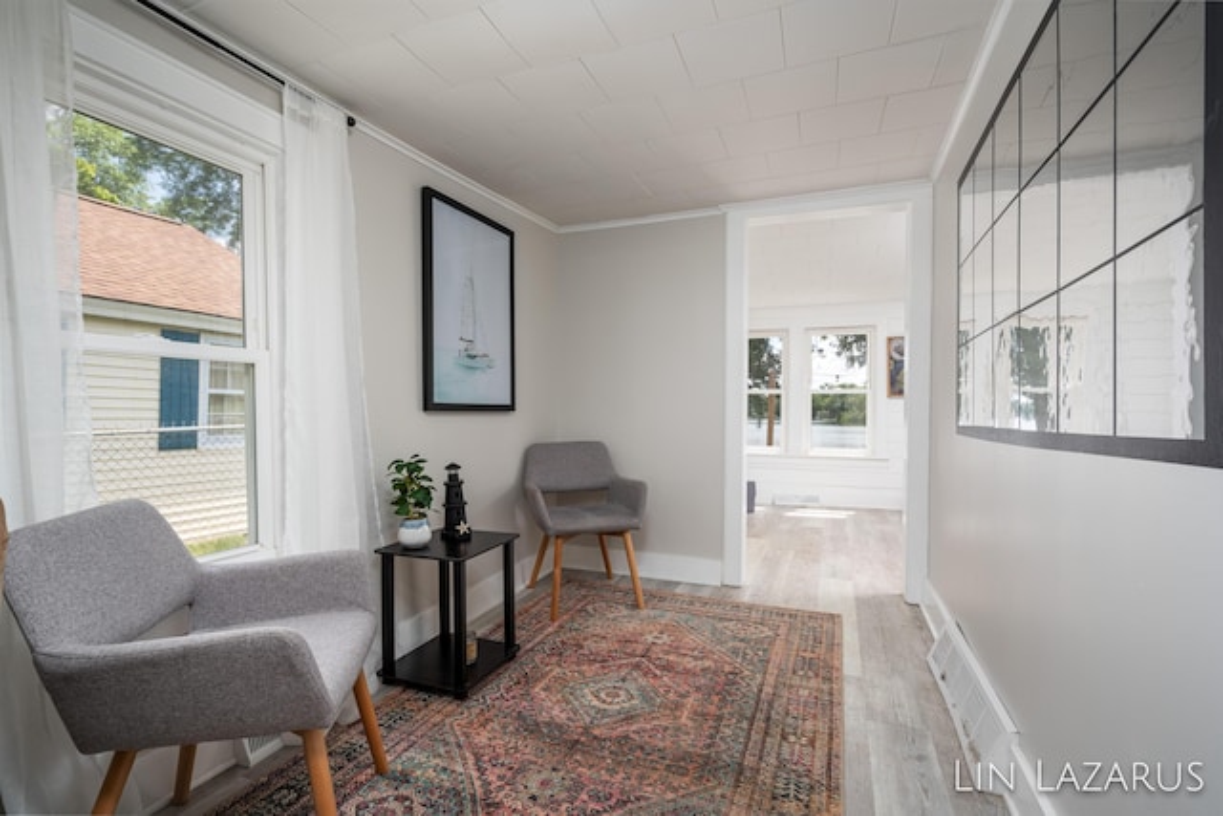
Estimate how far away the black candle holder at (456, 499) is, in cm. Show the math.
Endpoints: (457, 463), (457, 545)
Physical size ≈ 35.8 cm
Apparent size = 545 - 463 = 82 px
Focal length ≈ 560 px
Depth = focal length * physical size / apparent size = 560 * 35.8 / 82 = 244.5 cm
